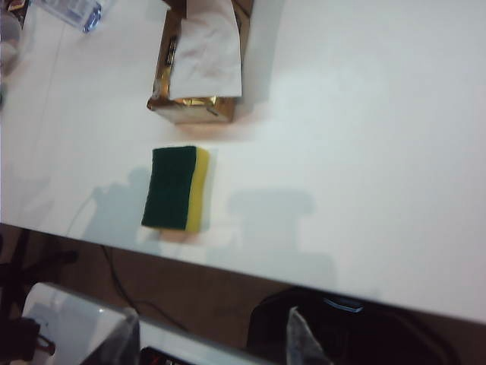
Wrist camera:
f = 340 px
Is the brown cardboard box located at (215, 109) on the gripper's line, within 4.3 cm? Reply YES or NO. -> NO.
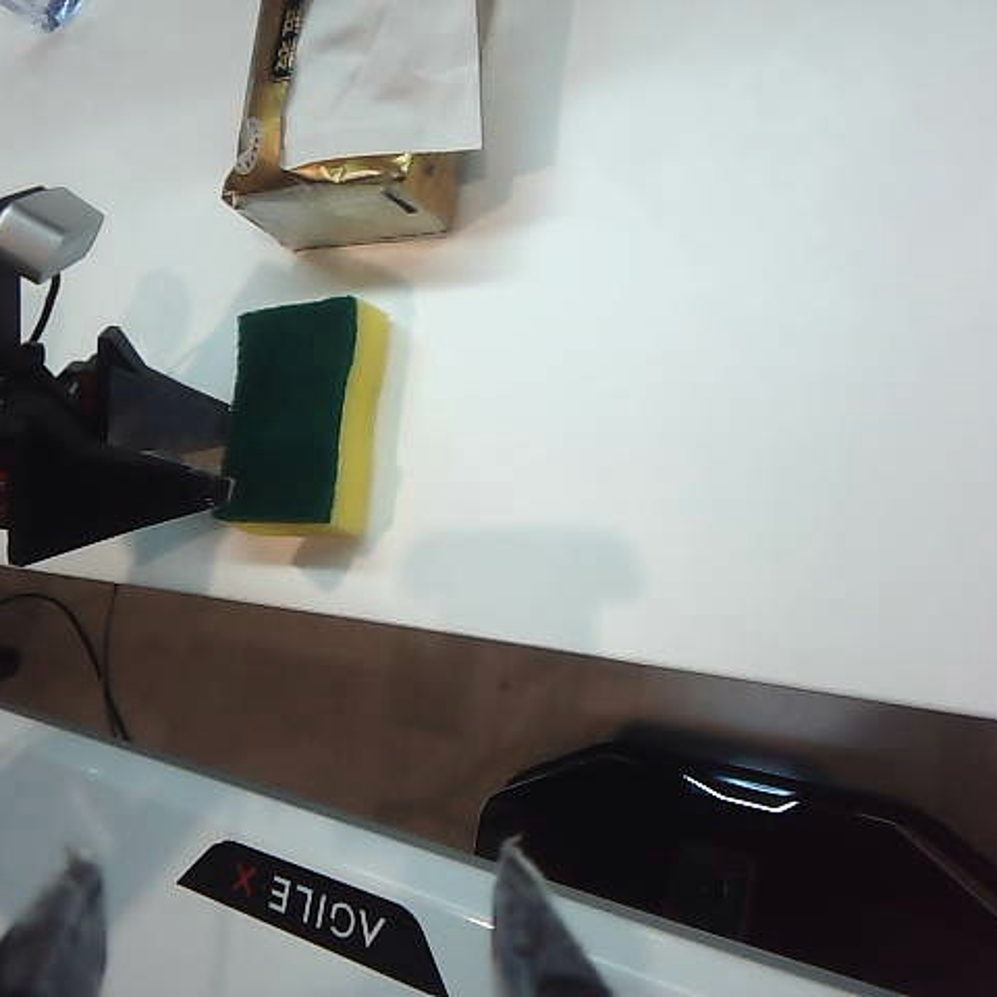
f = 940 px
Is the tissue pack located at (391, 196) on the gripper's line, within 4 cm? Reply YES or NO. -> YES.
